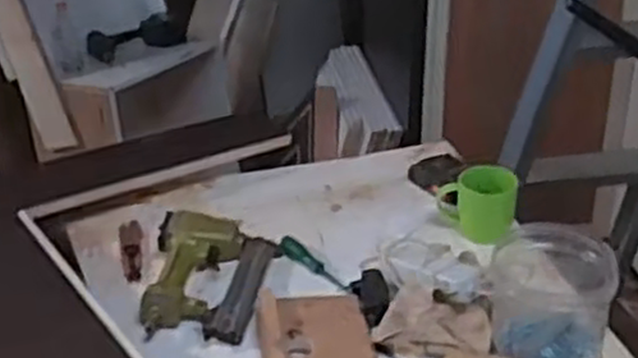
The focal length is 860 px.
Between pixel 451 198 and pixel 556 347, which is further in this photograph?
pixel 451 198

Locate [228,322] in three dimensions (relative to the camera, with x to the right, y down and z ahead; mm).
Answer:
(-115, 184, 1138)

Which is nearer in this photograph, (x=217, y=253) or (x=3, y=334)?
(x=3, y=334)

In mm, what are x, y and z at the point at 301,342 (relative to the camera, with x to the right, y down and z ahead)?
(-20, 201, 1088)

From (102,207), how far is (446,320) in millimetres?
648

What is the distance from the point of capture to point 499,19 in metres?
2.471

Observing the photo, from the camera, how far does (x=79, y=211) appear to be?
1.460 metres

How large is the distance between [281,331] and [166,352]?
155 millimetres

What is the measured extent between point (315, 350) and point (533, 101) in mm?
947

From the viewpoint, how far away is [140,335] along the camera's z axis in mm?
1154

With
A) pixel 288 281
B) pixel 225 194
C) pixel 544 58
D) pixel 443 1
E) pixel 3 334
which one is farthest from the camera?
pixel 443 1

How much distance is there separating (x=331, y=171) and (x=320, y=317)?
0.480 meters

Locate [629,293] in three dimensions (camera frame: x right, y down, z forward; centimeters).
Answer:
(100.2, 36.8, 272.7)

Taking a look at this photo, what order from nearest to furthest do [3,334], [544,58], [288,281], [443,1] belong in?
[3,334] < [288,281] < [544,58] < [443,1]

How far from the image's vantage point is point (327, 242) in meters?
1.379

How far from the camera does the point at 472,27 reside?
97.65 inches

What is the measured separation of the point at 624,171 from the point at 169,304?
4.537 feet

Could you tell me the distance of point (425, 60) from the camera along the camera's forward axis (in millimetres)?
2561

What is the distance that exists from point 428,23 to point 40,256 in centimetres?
155.1

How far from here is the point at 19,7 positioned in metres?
2.777

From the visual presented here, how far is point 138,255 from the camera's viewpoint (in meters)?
1.331

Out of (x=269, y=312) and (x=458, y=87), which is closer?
(x=269, y=312)

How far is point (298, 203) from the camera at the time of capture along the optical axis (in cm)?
145.6
